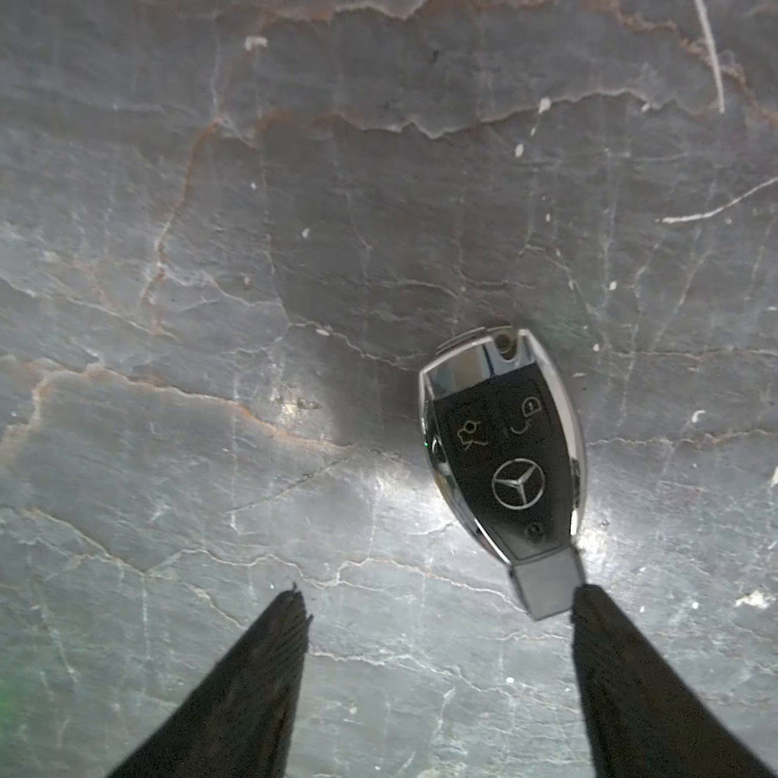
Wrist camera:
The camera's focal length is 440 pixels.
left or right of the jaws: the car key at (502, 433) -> Right.
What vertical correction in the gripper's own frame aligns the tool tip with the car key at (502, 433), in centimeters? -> 3.4 cm up.
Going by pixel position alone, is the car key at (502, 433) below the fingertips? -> No.
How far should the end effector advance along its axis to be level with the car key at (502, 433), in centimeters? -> 1.6 cm.
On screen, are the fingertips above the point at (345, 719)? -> Yes.
